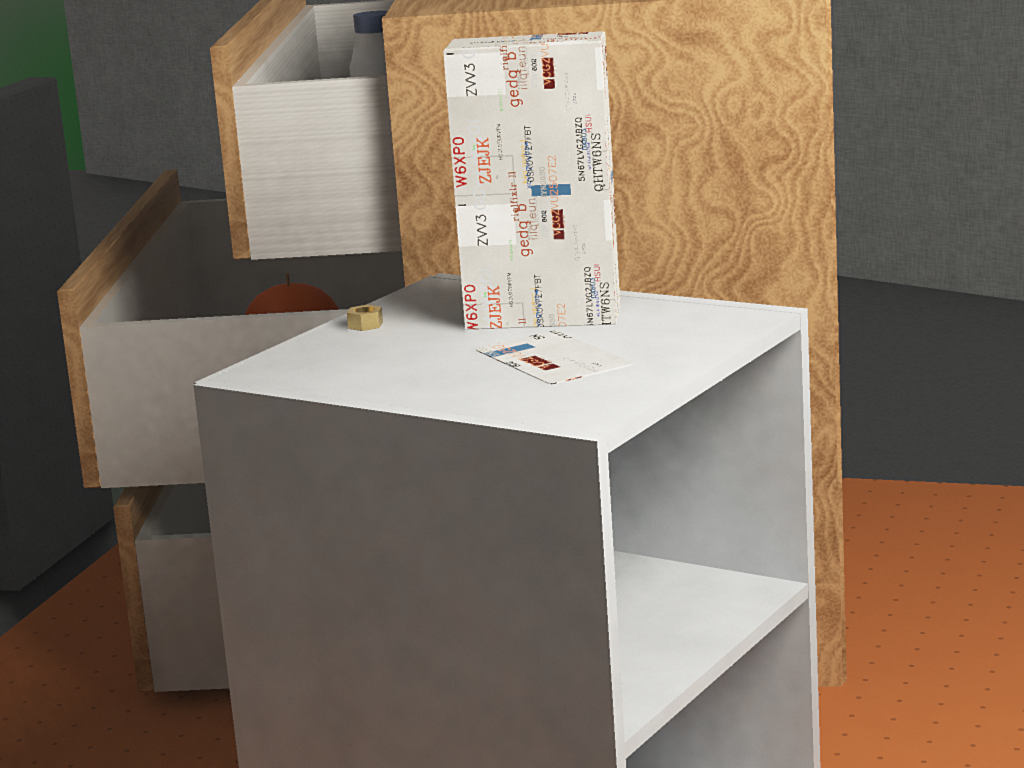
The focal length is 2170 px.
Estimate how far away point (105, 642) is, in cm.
175.1
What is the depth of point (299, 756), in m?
1.256
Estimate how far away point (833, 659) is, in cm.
157.9
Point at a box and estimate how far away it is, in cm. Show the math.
Pixel: (533, 180)
Opposite edges: (523, 35), (540, 326)
Size in the image = sqrt((540 - 523)**2 + (326 - 35)**2) = 291 px
True size ~ 16.9 cm
Distance = focal length * true size / size in the image = 2170 * 16.9 / 291 = 126.0 cm
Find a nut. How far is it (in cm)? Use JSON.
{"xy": [364, 317], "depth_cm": 129.3}
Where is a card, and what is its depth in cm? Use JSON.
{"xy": [553, 357], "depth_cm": 121.5}
